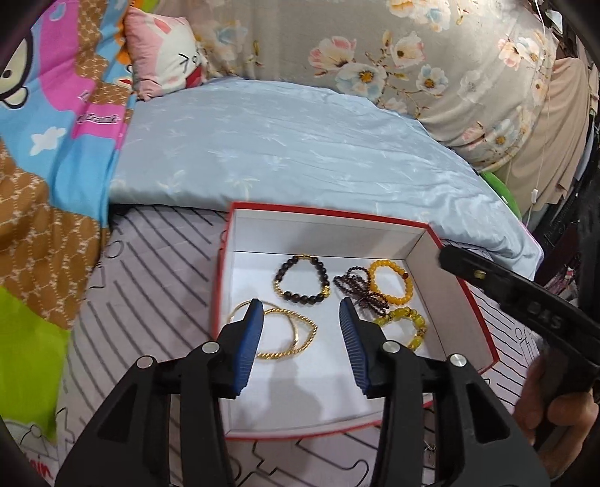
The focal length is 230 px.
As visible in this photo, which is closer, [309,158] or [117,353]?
[117,353]

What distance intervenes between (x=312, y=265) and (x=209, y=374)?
19.5cm

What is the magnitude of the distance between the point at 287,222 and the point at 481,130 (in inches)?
48.51

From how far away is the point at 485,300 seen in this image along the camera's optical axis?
27.2 centimetres

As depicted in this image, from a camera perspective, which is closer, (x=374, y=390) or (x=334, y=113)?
(x=374, y=390)

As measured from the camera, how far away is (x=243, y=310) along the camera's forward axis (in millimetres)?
196

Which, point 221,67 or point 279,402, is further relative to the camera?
point 221,67

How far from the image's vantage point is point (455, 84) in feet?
2.334

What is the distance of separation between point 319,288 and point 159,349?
0.536ft

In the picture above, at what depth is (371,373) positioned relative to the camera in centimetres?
6.7

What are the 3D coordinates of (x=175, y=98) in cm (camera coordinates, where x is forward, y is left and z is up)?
(49.3, 35.7, 41.5)

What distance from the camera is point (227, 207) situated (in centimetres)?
25.7

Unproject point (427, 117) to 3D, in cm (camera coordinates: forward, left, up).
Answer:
(89.2, -63.1, 62.8)

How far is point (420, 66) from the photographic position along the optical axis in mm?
691

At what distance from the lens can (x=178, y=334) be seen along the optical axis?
0.534 ft

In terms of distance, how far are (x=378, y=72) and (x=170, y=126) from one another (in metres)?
0.886

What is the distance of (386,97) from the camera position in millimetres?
866

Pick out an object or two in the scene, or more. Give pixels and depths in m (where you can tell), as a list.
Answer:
- red-edged box (465, 289): 0.191 m
- gold bangles (289, 333)
